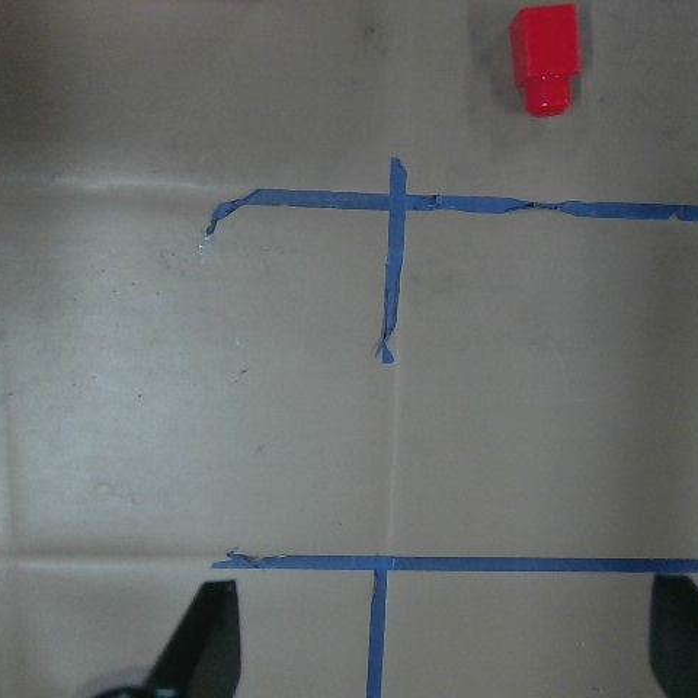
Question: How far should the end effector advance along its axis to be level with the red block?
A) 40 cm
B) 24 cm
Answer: B

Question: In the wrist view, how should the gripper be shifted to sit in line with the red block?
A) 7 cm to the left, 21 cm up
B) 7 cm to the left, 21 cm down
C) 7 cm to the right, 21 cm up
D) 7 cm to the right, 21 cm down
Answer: C

